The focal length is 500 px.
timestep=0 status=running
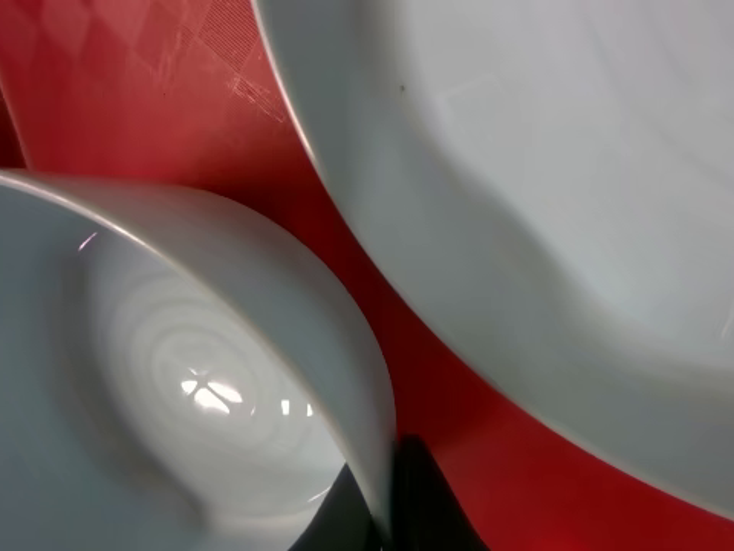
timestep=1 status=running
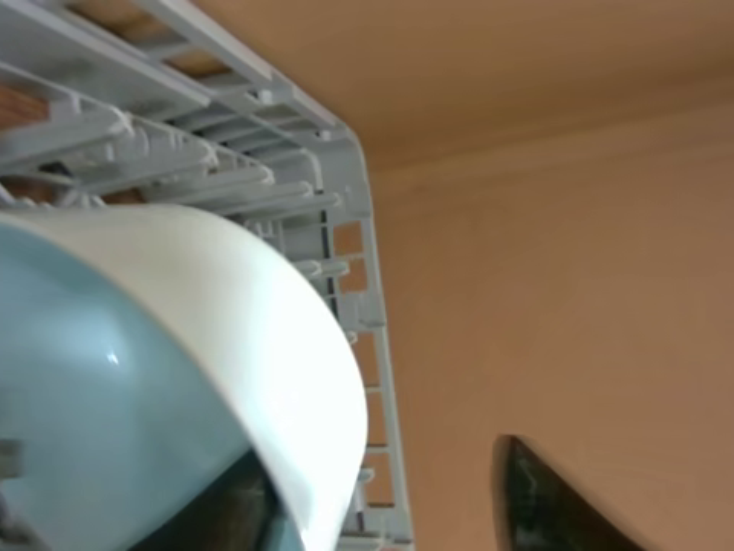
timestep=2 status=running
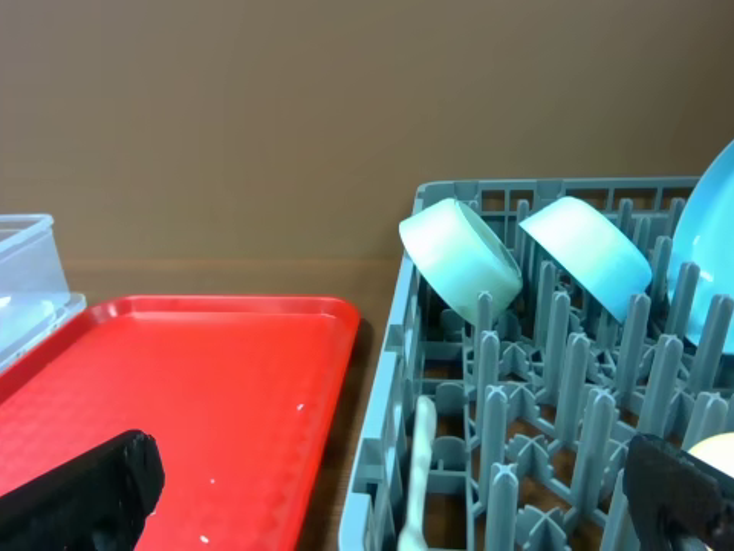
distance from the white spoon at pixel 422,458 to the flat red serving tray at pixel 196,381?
223 millimetres

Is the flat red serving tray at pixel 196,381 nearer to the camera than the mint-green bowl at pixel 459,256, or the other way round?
the mint-green bowl

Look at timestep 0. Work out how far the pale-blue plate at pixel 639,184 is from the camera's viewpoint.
76 millimetres

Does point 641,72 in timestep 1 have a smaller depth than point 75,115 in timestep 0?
no

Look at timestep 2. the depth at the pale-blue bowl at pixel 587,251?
361 millimetres

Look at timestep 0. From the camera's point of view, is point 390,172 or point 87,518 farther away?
point 87,518

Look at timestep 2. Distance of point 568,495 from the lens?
279 millimetres

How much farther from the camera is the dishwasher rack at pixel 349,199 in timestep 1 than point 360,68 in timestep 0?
356 millimetres

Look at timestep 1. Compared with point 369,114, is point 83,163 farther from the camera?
no

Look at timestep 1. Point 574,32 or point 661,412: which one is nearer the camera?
point 574,32

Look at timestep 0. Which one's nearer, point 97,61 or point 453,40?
point 453,40

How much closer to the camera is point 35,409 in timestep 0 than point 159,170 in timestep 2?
508 millimetres

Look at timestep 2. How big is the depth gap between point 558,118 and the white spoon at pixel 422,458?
238 millimetres

